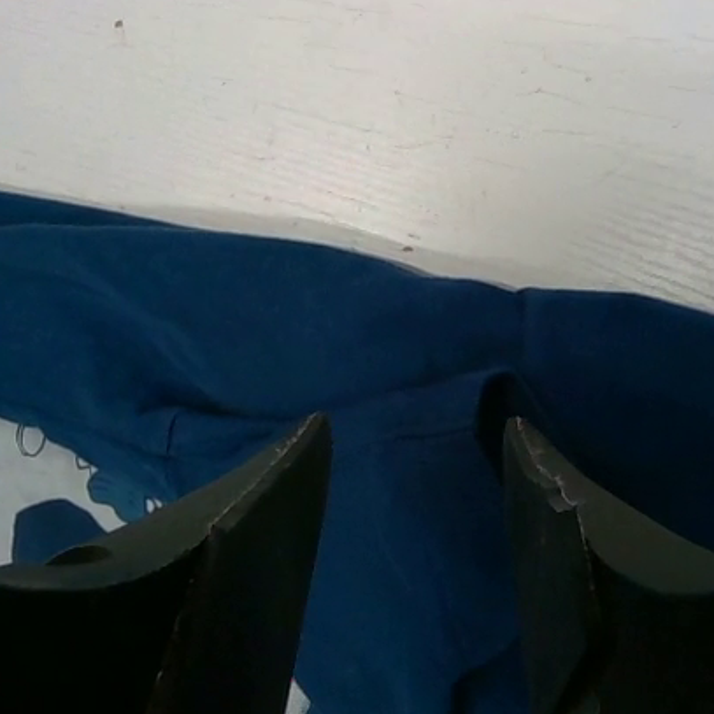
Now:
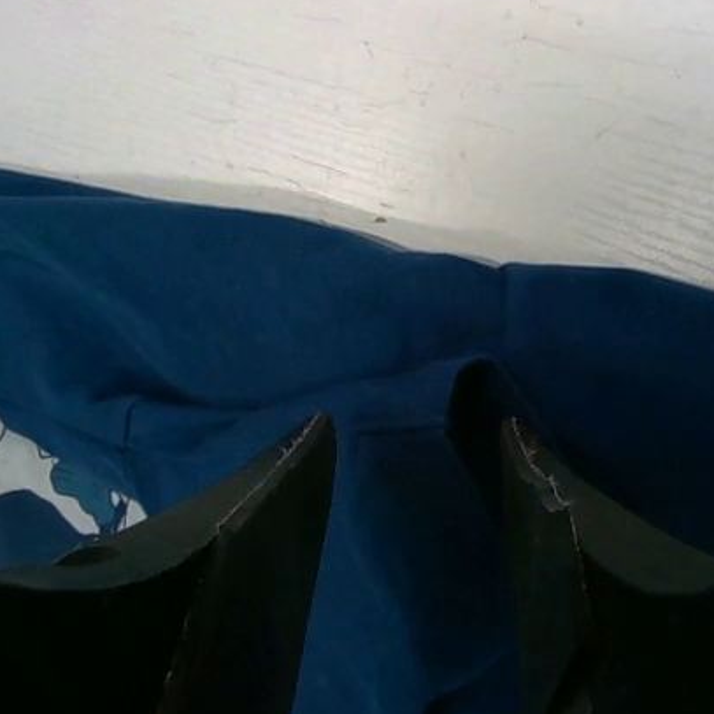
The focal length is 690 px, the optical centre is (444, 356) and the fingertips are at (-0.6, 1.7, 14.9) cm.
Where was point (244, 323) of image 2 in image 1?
[281, 342]
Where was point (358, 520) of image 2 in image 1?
[391, 516]
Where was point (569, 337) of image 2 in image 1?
[580, 354]
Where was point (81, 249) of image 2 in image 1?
[130, 274]
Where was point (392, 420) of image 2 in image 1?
[422, 426]
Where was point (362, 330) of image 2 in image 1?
[391, 347]
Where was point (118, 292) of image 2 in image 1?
[163, 313]
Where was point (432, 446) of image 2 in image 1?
[461, 448]
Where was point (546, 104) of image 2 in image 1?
[558, 149]
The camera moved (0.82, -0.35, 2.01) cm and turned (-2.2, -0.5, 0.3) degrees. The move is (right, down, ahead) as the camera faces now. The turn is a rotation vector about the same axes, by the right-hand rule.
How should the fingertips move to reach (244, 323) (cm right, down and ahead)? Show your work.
Match in image 1: (281, 342)
Lens distortion: small
Without the rotation = (281, 342) rotated by (2.2, 0.5, -0.3) degrees = (287, 316)
Parallax in x = 287 − 244 = 43 px
Pixels from centre = 287 − 444 = -157 px
Depth = (focal length × move right − pixels from centre × move ahead) / parallax = (690 × 0.82 − (-157) × 2.01) / 43 = (565.8 − (-315.57)) / 43 = 881.37 / 43 = 20.5 cm
Right of the camera = (x − centre x) × depth / focal length = (244 − 444) × 20.5 / 690 = -5.9 cm
Down from the camera = (y − centre y) × depth / focal length = (323 − 356) × 20.5 / 690 = -1.0 cm
Offset = (right, down, depth) − fingertips = (-5.9, -1.0, 20.5) − (-0.6, 1.7, 14.9) = (-5.3, -2.7, 5.6) cm
Between the fingers? no
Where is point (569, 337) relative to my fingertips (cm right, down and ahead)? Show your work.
Match in image 1: (580, 354)
Lens distortion: small, but the shift is too small to rely on once the turn is undone
Estimated depth ≈ 16.1 cm
Right of the camera = (x − centre x) × depth / focal length = (569 − 444) × 16.1 / 690 = 2.9 cm
Down from the camera = (y − centre y) × depth / focal length = (337 − 356) × 16.1 / 690 = -0.4 cm
Offset = (right, down, depth) − fingertips = (2.9, -0.4, 16.1) − (-0.6, 1.7, 14.9) = (3.5, -2.1, 1.2) cm
Between the fingers? no
